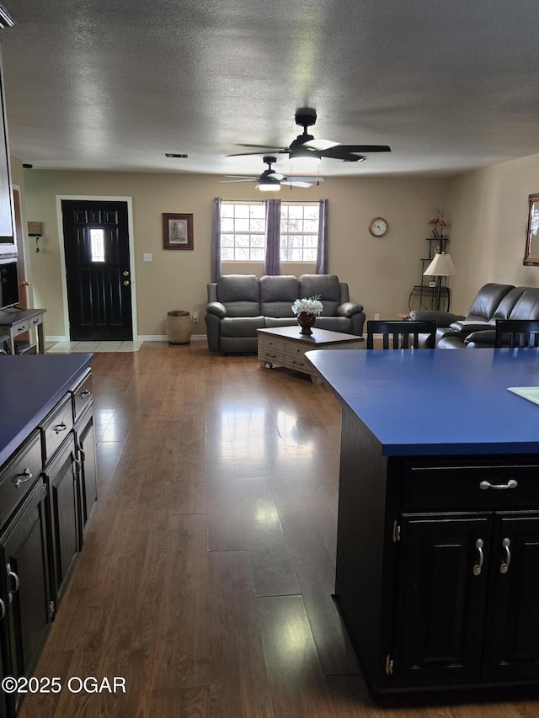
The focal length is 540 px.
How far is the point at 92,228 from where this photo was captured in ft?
25.9

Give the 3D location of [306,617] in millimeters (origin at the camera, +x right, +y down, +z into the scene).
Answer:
(142, 1001, 2092)

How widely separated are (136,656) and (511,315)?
206 inches

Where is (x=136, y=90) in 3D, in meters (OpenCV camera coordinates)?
(-0.90, -1.81, 3.65)

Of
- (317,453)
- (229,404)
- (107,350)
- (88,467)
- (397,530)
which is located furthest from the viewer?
(107,350)

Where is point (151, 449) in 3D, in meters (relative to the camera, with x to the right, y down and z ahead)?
(-0.85, 0.64, 3.87)

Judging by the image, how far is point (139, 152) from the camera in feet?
20.0

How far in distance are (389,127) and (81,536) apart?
13.3 ft

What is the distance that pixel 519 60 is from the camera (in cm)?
298

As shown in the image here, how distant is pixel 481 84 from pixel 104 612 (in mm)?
3629

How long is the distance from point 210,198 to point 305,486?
587cm

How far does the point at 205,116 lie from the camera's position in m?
4.36

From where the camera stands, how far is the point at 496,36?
2631 millimetres

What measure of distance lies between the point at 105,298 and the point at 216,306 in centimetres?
198

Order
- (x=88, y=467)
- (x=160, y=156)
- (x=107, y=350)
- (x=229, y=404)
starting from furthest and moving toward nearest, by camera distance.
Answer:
1. (x=107, y=350)
2. (x=160, y=156)
3. (x=229, y=404)
4. (x=88, y=467)

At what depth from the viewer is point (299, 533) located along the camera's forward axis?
2717mm

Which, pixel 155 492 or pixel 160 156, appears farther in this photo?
pixel 160 156

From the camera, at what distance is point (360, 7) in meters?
2.33

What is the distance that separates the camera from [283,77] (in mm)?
3338

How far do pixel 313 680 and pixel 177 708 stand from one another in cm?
45

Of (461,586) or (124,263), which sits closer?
(461,586)

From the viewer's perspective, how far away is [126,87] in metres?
3.60

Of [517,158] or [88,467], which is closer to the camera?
[88,467]
